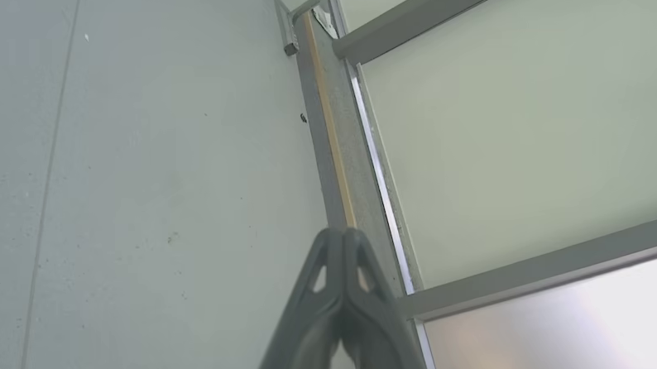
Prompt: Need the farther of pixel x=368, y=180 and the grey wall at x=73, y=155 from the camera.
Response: pixel x=368, y=180

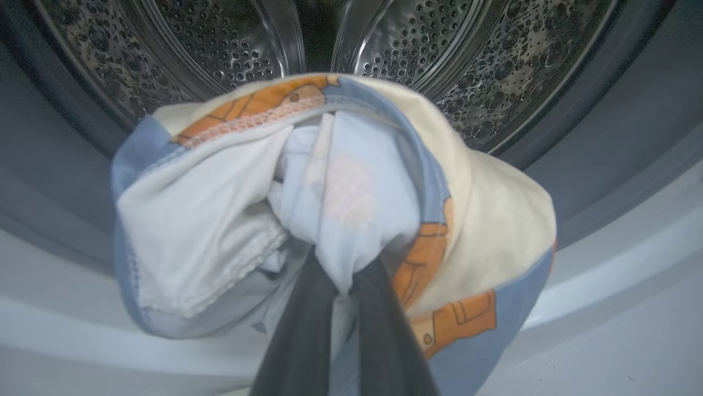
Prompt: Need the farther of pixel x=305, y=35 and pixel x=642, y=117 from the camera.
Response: pixel x=305, y=35

